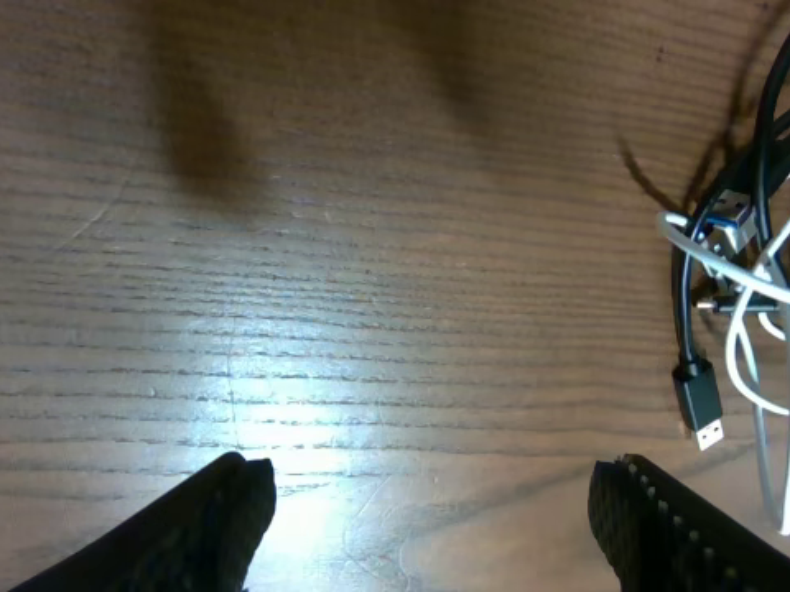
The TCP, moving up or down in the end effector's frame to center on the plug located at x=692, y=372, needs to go 44 mm down.
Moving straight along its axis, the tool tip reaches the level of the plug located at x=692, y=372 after 100 mm.
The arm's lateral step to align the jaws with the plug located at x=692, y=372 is 99 mm right.
